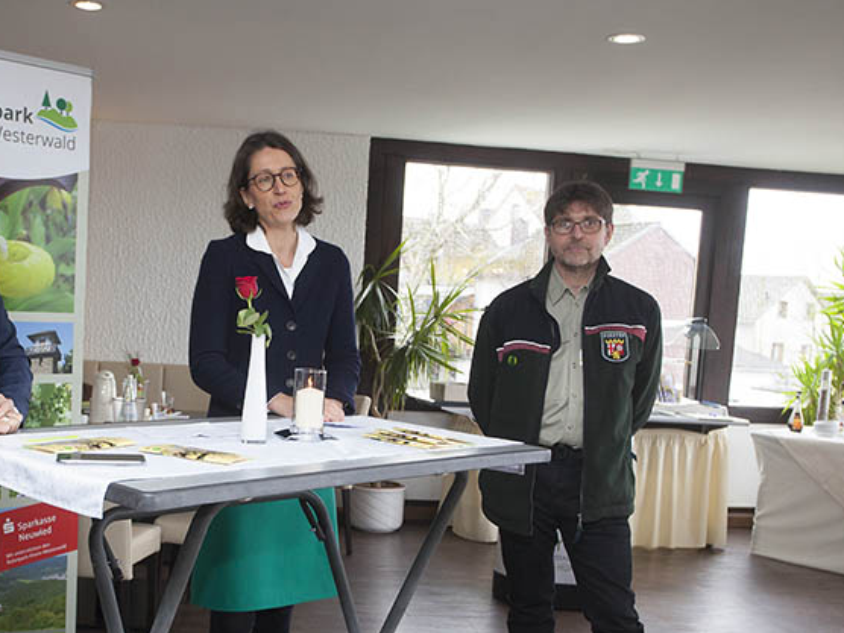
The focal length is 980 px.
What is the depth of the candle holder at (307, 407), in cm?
194.1
